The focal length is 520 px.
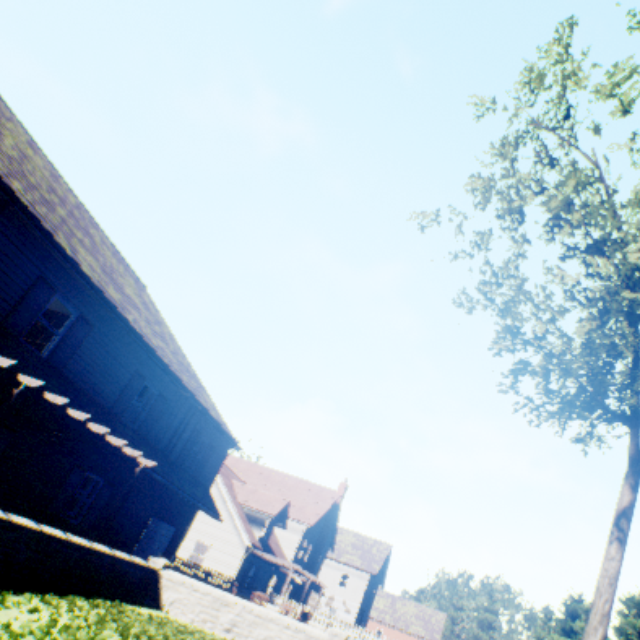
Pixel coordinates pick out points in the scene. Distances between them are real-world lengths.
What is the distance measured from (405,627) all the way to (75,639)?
7264 centimetres

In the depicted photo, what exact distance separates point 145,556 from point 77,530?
14.0ft

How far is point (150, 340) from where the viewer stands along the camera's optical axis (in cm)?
1919

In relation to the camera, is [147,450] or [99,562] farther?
[147,450]

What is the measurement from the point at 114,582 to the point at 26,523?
3420 millimetres

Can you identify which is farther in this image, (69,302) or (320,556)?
(320,556)

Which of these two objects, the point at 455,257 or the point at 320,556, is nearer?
the point at 455,257

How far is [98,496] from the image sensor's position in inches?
722

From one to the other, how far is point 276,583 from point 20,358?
29.8 meters

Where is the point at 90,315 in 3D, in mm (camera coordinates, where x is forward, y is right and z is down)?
(16557, -6589, 28)

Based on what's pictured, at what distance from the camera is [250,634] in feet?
39.1

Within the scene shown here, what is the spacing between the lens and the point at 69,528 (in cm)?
1747

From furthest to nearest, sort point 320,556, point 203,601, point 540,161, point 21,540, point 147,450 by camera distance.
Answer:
point 320,556
point 147,450
point 540,161
point 203,601
point 21,540

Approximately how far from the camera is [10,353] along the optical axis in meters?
13.7

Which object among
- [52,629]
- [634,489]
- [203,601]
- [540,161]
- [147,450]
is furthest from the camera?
[147,450]

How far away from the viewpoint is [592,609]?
42.5ft

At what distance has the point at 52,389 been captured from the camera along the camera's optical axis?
48.3 ft

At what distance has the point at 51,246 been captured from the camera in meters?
14.8

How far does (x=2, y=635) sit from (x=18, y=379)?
5.57 m

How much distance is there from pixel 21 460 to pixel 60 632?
30.3ft

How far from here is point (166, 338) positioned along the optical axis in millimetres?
23086

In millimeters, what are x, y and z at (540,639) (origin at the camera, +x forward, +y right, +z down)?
(64054, 30502, 44453)

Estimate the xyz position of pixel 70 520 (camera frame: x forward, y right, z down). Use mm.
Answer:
(17446, -7899, 6584)
